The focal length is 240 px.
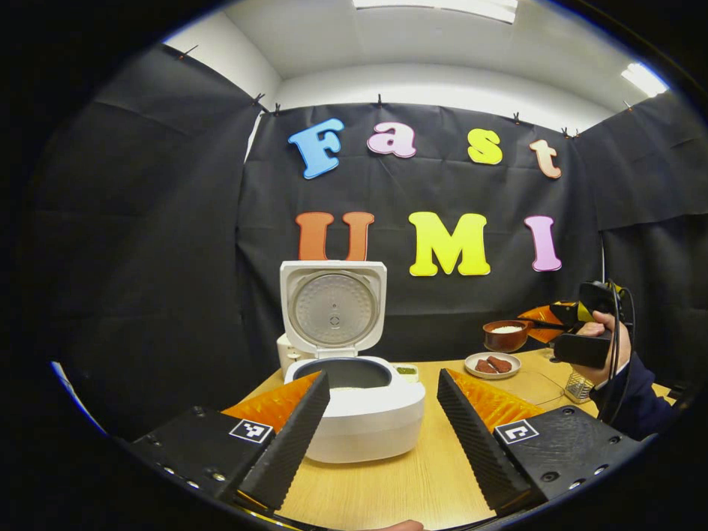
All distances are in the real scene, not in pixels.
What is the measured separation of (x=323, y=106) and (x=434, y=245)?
101.5 centimetres

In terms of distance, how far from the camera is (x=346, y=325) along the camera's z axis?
52.0cm

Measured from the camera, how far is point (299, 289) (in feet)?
1.619

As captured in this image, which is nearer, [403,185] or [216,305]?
[216,305]

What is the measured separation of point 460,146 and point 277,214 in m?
0.925

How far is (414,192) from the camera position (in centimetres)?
97.1

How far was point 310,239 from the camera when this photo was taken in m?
0.971

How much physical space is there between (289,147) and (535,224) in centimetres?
124.6

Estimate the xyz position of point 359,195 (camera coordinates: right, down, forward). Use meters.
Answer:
(0.017, -0.339, 0.984)

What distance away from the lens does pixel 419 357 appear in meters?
0.893

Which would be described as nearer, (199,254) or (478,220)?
(199,254)

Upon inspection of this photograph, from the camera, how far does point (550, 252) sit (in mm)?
840

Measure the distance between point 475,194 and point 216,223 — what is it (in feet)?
3.679

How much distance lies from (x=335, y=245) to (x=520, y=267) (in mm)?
812

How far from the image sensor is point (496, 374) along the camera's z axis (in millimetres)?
565

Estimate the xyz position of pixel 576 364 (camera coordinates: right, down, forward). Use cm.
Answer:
(22.7, 12.2, 14.6)

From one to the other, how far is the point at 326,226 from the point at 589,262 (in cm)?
133.8

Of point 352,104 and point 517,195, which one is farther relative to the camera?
point 352,104

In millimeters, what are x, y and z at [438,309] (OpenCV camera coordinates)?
(337, 203, 908)

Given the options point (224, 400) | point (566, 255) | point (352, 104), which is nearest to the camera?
point (224, 400)

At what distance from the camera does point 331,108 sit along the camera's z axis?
1007 millimetres

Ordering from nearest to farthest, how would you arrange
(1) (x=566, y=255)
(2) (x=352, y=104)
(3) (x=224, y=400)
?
(3) (x=224, y=400) < (1) (x=566, y=255) < (2) (x=352, y=104)

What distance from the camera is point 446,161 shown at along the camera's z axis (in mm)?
958
